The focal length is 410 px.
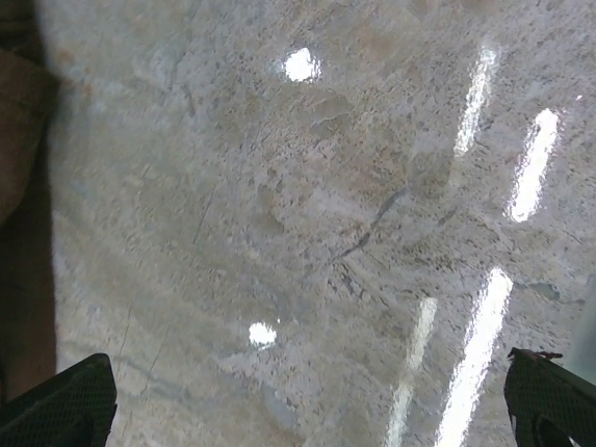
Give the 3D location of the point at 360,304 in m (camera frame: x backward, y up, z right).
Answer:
(-0.140, -0.028, 0.021)

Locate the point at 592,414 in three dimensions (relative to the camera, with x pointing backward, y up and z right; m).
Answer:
(-0.066, -0.032, 0.049)

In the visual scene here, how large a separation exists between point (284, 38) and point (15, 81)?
0.282 ft

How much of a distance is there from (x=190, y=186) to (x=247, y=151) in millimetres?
23

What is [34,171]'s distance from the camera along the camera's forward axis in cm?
14.7

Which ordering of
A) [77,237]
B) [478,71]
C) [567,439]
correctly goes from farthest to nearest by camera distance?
[77,237] → [478,71] → [567,439]

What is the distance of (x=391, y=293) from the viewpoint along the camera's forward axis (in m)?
0.138

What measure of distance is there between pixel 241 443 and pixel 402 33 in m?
0.158

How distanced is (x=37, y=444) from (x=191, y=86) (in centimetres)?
10.3

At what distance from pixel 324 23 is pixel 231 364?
4.79 inches

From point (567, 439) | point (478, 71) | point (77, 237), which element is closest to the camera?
point (567, 439)

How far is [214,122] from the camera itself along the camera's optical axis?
0.133m

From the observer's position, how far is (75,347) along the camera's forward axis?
6.41 inches

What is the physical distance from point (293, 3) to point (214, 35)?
2.6 cm

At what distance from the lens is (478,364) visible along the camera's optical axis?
0.139m

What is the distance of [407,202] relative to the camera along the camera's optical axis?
0.130m

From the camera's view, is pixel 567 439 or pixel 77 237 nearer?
pixel 567 439

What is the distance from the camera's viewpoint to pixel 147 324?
0.508ft

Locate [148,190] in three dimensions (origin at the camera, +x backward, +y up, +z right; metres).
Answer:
(-0.142, 0.011, -0.052)

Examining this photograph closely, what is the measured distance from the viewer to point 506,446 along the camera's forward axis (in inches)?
5.70

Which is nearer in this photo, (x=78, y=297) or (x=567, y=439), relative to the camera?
(x=567, y=439)

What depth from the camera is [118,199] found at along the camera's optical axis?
0.474 feet

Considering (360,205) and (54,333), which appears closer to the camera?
(360,205)
